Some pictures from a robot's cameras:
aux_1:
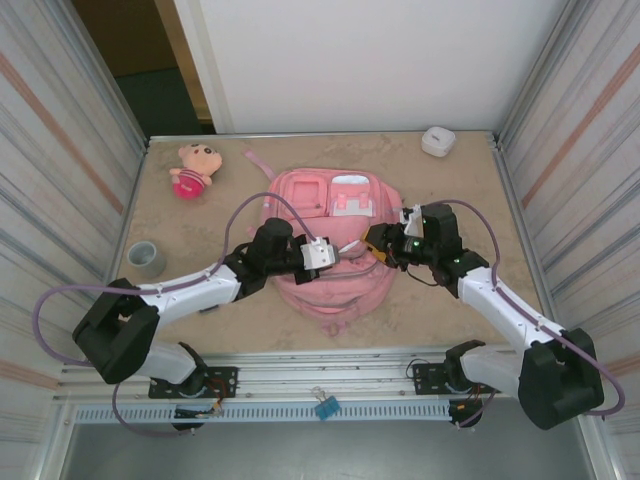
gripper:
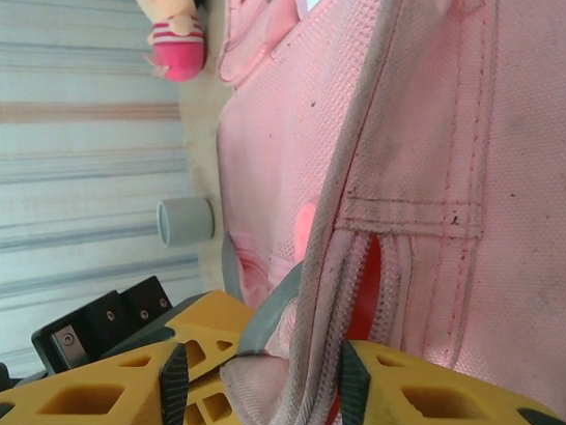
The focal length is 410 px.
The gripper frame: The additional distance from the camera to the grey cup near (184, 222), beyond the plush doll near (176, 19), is 8 cm.
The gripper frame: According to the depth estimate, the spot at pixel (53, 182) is 69 cm from the camera.
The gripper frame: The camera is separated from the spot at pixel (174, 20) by 53 cm.
